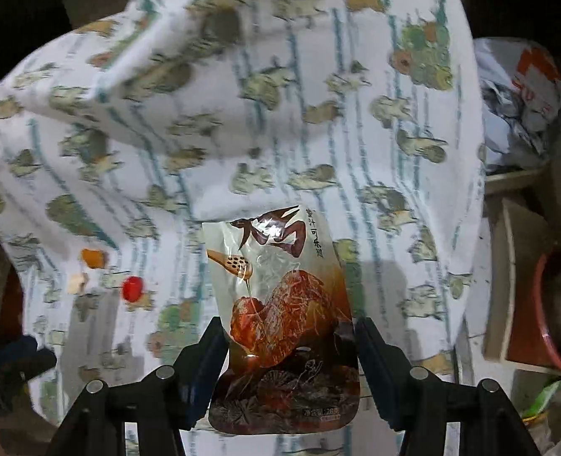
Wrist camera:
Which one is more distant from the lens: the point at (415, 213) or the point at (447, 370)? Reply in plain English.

The point at (415, 213), by depth.

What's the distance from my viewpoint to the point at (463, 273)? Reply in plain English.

Close to 24.1 cm.

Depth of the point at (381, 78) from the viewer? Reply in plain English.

Maybe 20.9 cm.

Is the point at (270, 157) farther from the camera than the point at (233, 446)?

yes

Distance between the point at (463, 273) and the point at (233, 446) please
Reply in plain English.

Roughly 29.9 cm.

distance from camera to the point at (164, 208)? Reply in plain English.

It's roughly 24.0 cm from the lens.

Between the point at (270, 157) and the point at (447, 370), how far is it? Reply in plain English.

About 26.3 cm.

